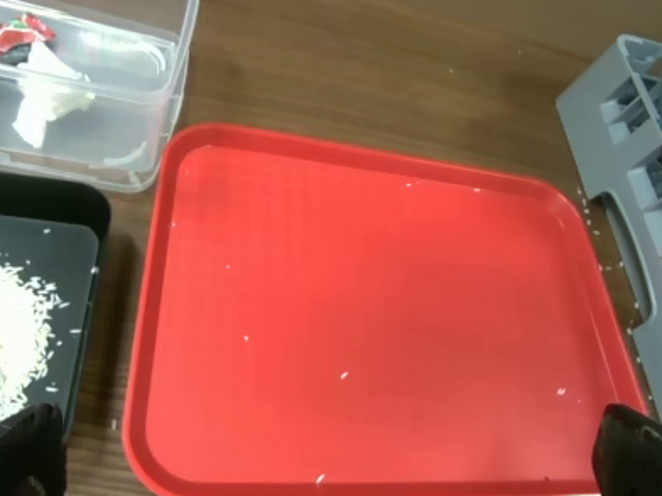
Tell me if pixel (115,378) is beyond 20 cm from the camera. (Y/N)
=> Y
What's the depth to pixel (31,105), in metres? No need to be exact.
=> 0.39 m
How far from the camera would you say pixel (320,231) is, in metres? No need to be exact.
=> 0.46 m
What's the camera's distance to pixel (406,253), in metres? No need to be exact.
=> 0.48 m
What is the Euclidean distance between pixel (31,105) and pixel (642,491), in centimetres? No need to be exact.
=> 43 cm
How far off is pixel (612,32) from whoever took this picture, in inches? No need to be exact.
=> 28 in
